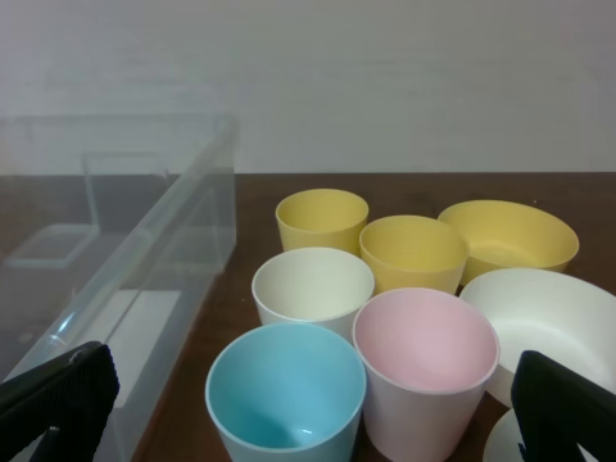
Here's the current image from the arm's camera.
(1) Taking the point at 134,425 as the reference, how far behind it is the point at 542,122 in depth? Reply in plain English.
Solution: By about 30.7 cm.
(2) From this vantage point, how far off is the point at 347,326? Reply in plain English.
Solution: The depth is 24.0 cm.
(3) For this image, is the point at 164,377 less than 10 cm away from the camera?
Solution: no
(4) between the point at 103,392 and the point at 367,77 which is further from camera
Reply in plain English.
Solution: That would be the point at 367,77.
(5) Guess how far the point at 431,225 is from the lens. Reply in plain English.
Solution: Somewhere near 32.4 cm.
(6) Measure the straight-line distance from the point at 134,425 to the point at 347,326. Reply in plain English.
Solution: It's about 14.4 cm.
